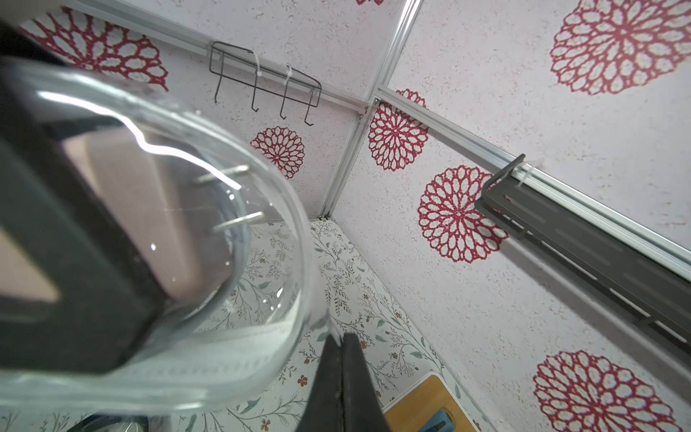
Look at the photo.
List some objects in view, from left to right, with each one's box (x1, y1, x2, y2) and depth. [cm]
1. black metal hook rack: [209, 41, 322, 126], 48.3 cm
2. wooden cutting board: [385, 375, 476, 432], 38.6 cm

